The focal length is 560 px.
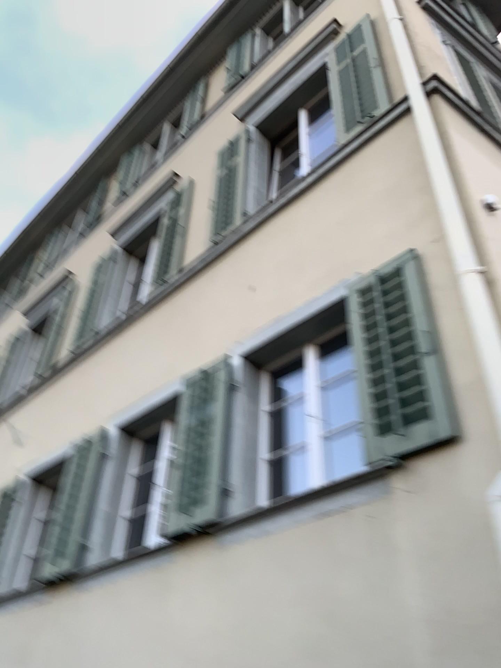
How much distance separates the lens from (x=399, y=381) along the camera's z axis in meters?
2.72

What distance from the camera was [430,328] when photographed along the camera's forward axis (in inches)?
110

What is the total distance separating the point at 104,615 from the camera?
147 inches

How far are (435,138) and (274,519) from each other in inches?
98.2

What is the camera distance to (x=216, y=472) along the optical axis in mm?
3455

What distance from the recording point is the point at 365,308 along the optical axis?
10.6ft

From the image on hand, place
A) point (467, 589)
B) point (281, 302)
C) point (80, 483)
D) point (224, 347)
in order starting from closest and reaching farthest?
1. point (467, 589)
2. point (281, 302)
3. point (224, 347)
4. point (80, 483)

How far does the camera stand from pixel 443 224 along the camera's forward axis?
296 cm

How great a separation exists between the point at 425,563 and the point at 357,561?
0.35 metres

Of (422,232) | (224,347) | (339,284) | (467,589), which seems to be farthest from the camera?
(224,347)

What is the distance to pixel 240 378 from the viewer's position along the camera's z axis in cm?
383

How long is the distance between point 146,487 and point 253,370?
4.61 feet

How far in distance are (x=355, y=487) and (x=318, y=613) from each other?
1.90 feet

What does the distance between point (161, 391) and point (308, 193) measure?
2.02m

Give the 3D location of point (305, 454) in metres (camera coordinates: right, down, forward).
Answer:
(0.34, 0.77, 3.38)

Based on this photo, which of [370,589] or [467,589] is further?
[370,589]

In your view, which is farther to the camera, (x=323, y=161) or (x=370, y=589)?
(x=323, y=161)

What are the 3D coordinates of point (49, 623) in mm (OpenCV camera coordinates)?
(-1496, 2218, 4168)

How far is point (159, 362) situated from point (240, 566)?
2.30m

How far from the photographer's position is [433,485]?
238cm

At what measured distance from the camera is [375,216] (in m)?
3.65

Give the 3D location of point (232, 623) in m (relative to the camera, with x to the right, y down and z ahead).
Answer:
(-0.09, 1.52, 2.86)

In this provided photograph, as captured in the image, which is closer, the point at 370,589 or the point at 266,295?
the point at 370,589
